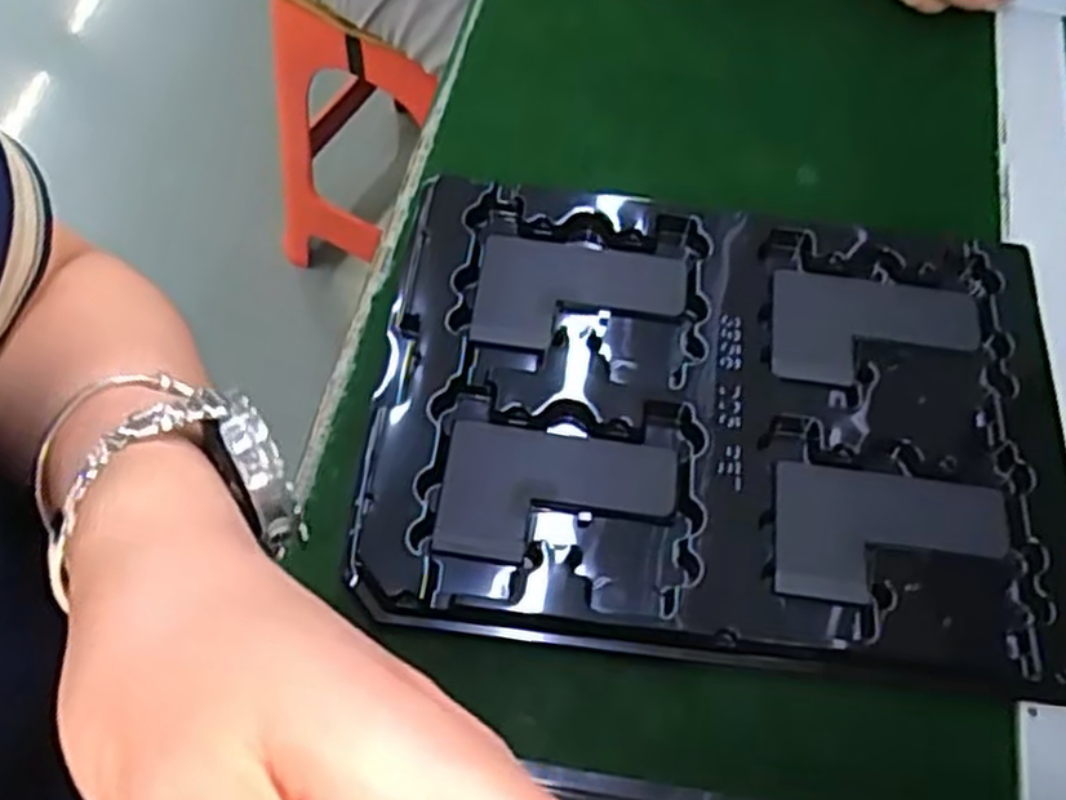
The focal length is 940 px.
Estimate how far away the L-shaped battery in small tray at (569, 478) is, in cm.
38.3
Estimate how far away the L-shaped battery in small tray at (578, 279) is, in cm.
43.3
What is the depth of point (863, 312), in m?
0.429
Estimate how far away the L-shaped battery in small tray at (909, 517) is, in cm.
38.3
